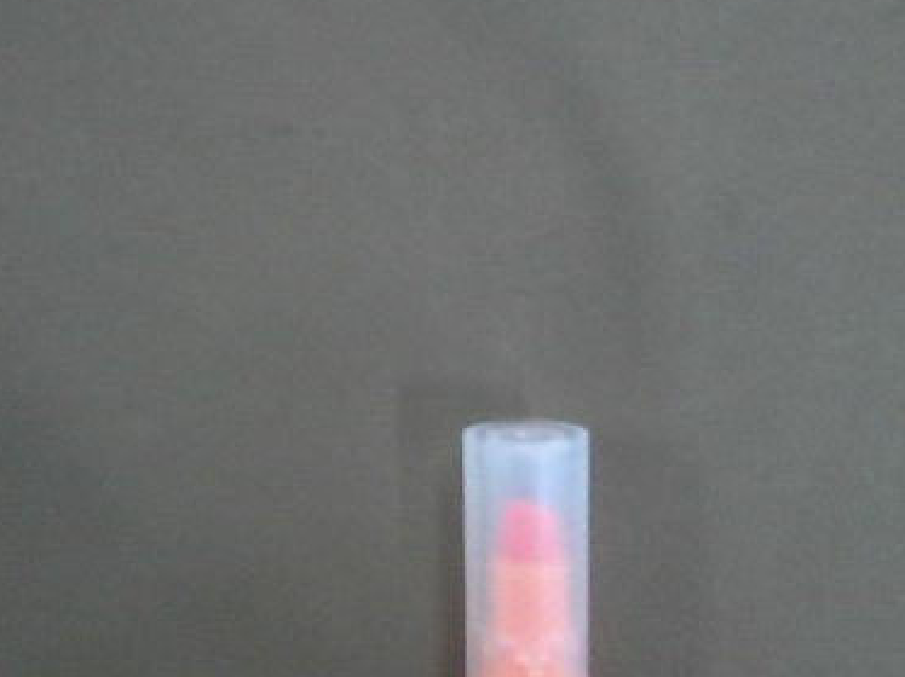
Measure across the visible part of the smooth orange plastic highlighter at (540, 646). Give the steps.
Physical size ≈ 1.4 cm
Opposite edges: (468, 646), (586, 646)
Size in the image = 586 - 468 = 118 px
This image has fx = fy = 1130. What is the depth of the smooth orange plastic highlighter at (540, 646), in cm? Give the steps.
Distance from the camera = focal length · physical size / size in the image = 1130 · 1.4 / 118 = 13.4 cm
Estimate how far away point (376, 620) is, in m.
0.152
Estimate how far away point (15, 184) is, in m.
0.145
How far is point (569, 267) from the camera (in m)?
0.148
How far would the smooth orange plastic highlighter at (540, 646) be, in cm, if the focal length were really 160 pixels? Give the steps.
Distance from the camera = focal length · physical size / size in the image = 160 · 1.4 / 118 = 1.9 cm
